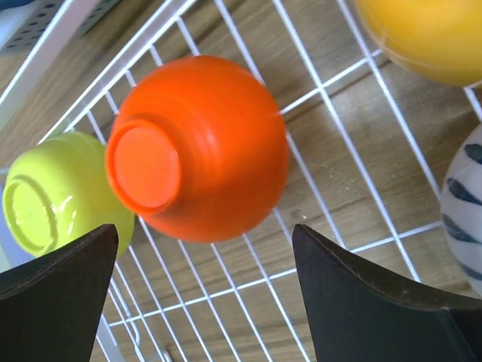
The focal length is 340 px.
Query: Horizontally speaking, is the yellow bowl at (59,198) right of the tool tip? Return a boolean.
Result: false
Query: What advance is still needed to bring the fingertips level with the yellow bowl at (59,198)? Roughly is fine. Say it as you would aloud.
Result: six centimetres
Query: Question for the scene: gripper goes 7 centimetres ahead in its facing direction — is the orange bowl at (197,151) still beyond it? Return a boolean.
Result: false
